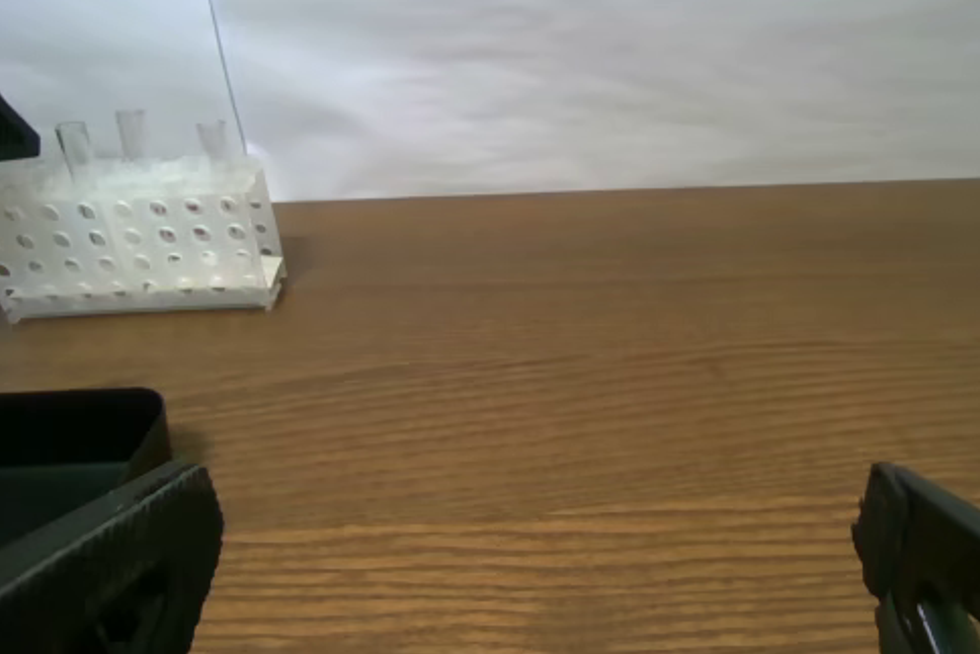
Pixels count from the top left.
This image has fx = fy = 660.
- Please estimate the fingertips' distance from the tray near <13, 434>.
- Around 0.337 meters
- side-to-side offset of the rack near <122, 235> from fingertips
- Left 0.285 meters
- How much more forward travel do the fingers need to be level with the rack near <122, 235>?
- Around 0.287 meters
